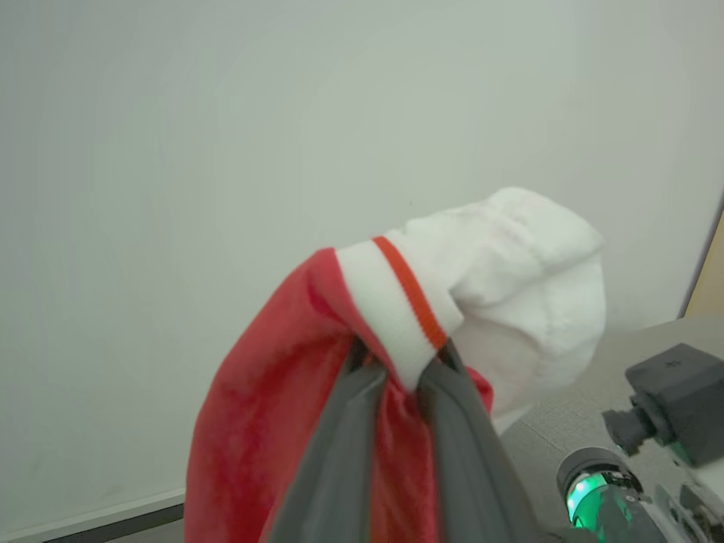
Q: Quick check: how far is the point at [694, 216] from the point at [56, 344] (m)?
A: 1.710 metres
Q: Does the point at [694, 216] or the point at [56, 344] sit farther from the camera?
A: The point at [694, 216]
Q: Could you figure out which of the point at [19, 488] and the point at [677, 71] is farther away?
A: The point at [677, 71]
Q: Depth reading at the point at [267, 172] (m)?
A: 0.572 metres
